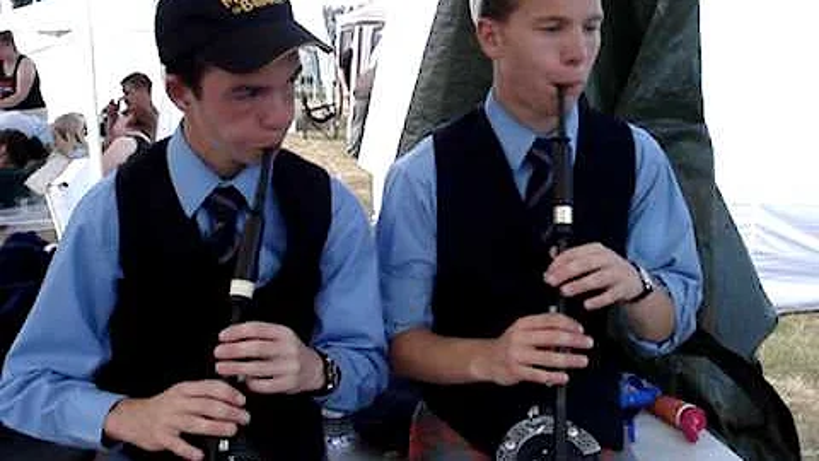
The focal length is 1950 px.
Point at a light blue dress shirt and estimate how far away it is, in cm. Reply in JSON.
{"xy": [516, 140], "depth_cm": 305.3}
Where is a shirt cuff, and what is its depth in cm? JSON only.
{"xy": [91, 417], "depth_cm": 280.9}
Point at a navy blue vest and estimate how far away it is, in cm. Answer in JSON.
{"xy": [516, 268], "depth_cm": 303.5}
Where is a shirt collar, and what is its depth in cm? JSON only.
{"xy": [521, 132], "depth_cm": 305.4}
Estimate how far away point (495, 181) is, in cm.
303.7
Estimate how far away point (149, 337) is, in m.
2.901
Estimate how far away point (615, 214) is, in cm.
306.9
